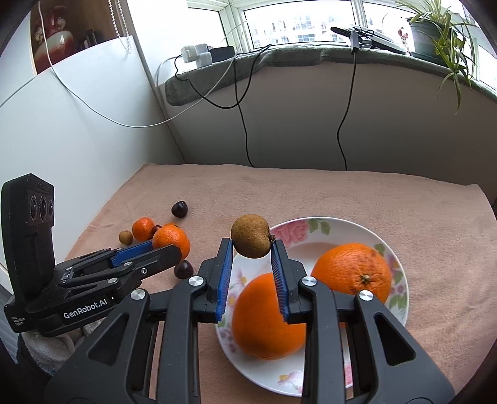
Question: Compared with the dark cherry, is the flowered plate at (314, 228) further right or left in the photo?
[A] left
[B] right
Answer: B

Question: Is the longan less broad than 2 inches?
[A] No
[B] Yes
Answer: B

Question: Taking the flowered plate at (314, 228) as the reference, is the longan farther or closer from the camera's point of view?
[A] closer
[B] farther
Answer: A

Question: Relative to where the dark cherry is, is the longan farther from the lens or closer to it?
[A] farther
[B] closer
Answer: B

